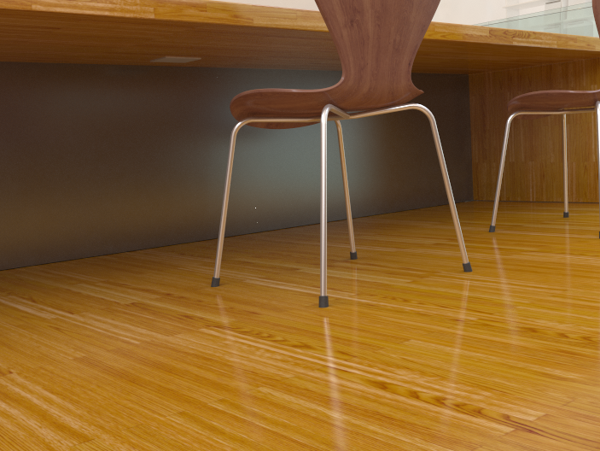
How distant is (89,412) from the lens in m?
0.88

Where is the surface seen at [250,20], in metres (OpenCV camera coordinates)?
(-0.11, -0.45, 1.70)

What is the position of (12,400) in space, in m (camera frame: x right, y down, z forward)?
(-0.35, 0.21, 0.95)

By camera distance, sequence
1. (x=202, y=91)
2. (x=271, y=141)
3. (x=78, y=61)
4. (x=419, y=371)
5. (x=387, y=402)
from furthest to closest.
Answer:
1. (x=271, y=141)
2. (x=202, y=91)
3. (x=78, y=61)
4. (x=419, y=371)
5. (x=387, y=402)

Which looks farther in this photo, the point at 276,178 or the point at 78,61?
the point at 276,178

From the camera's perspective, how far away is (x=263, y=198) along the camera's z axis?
2.63m

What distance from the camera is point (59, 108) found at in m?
2.18

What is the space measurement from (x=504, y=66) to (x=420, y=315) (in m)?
2.03

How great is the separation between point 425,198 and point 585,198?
642 millimetres

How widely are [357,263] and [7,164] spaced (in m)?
1.00

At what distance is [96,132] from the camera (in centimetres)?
225

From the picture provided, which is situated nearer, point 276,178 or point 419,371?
point 419,371

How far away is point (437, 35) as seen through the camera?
2.08 m

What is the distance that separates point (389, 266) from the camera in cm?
175

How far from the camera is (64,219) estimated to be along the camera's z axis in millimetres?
2201

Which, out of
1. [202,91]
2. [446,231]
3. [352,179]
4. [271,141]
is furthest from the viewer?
[352,179]

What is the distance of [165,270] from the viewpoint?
1.91m

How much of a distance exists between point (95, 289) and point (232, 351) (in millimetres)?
706

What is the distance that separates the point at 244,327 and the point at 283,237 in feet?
3.92

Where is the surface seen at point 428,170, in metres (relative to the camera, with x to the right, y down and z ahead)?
(0.54, -0.23, 3.16)

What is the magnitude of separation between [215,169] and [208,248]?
330 millimetres

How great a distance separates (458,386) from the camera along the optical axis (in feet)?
2.86

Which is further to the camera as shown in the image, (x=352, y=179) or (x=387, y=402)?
(x=352, y=179)
